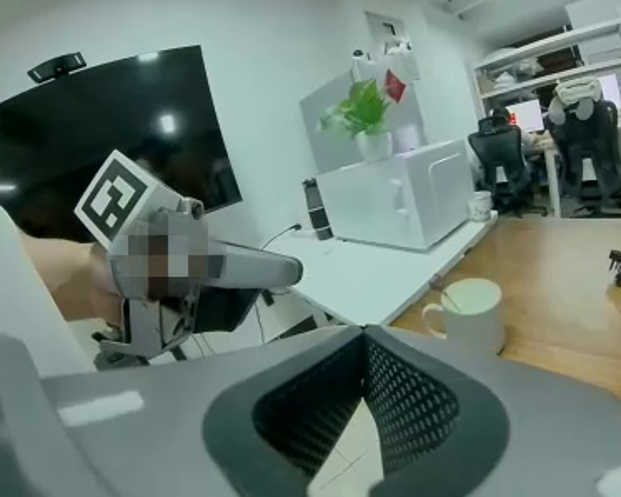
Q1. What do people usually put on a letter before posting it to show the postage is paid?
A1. A stamp

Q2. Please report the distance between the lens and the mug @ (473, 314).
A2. 267 millimeters

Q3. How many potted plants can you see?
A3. Just one

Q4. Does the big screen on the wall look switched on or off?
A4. It looks switched off, since it is dark.

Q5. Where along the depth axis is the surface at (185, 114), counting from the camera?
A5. 909 millimeters

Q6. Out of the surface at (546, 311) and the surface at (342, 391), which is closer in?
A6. The surface at (342, 391)

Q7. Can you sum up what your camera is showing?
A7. It shows an indoor office-like room with a wooden table holding a pale mug, a plant on top of a white box-shaped appliance, a large dark screen on the wall, and another gripper device held up on the left.

